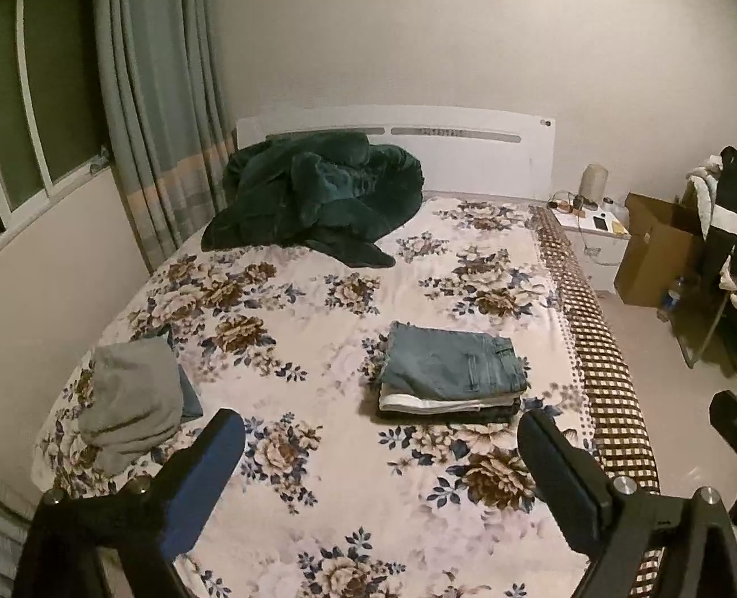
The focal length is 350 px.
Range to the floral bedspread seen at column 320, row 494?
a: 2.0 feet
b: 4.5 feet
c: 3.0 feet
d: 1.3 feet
a
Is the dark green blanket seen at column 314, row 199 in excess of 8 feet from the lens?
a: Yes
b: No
b
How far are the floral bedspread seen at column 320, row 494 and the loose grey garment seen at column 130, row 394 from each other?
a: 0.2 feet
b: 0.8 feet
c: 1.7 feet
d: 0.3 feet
c
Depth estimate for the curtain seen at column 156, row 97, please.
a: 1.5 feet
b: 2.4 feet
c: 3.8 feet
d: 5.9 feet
c
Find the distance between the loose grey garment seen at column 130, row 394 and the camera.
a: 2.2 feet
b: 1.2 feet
a
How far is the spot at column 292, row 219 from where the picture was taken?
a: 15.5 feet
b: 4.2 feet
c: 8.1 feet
b
